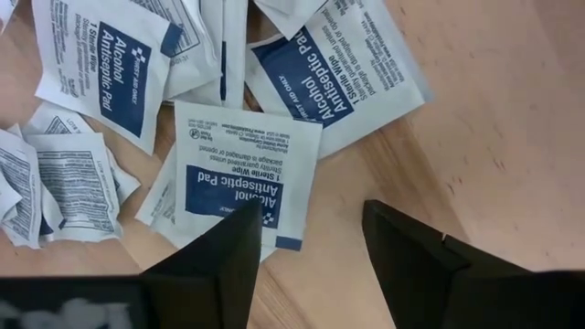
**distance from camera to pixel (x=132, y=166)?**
12.0 cm.

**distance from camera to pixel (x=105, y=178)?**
12.0 cm.

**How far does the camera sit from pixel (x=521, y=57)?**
8.6 cm.

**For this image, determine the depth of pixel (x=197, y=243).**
7.0 cm.

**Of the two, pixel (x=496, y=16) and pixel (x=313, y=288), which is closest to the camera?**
Pixel (x=496, y=16).

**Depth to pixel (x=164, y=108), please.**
11.0 cm.

